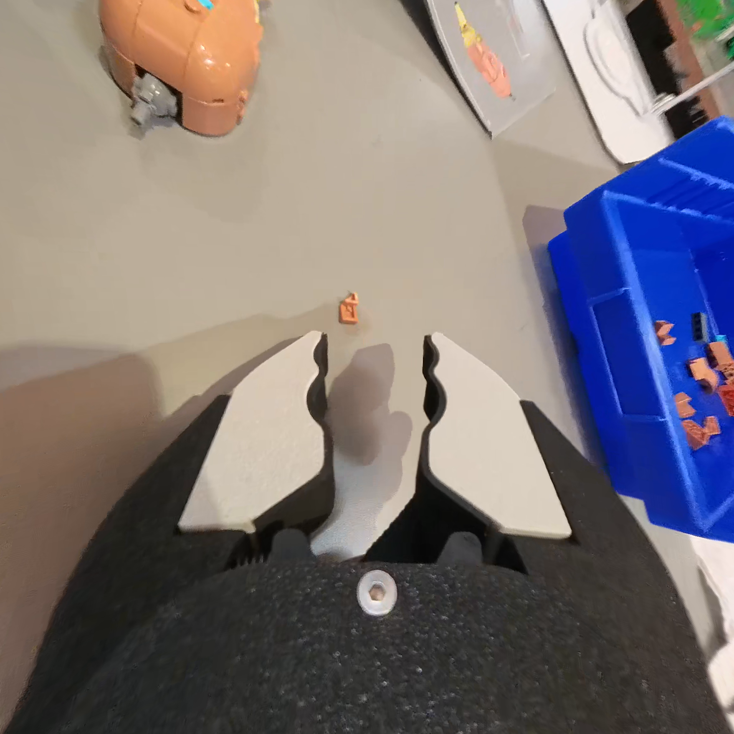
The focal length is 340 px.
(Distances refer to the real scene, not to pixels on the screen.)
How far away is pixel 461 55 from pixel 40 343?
0.974 ft

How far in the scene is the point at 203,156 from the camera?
14.4cm

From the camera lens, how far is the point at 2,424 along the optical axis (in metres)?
0.10

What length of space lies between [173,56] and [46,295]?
0.09m

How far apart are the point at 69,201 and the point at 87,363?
59 mm

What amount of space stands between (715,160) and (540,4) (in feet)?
0.86

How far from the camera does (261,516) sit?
65 mm

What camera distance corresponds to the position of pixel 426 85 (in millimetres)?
216

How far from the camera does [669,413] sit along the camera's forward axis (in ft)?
0.60

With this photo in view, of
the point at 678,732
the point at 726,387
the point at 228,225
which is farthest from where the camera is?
the point at 726,387

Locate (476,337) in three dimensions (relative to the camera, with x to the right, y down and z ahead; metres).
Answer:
(0.066, -0.018, 0.198)

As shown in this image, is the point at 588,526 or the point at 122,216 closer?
the point at 588,526

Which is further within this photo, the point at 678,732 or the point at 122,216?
the point at 122,216

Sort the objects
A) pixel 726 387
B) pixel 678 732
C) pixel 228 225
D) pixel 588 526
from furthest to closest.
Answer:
pixel 726 387 > pixel 228 225 > pixel 588 526 > pixel 678 732

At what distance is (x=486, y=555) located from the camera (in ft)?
0.22

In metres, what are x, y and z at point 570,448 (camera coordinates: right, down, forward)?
(0.049, 0.019, 0.079)

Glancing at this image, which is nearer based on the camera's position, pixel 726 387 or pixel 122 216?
pixel 122 216

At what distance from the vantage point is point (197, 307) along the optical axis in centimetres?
13.4

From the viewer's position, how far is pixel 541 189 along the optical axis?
25.6 centimetres

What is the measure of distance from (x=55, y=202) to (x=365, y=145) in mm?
142

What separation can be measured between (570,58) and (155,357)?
443mm

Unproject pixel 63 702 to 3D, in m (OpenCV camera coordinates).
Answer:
(-0.038, 0.042, 0.045)

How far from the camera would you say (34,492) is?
106 millimetres
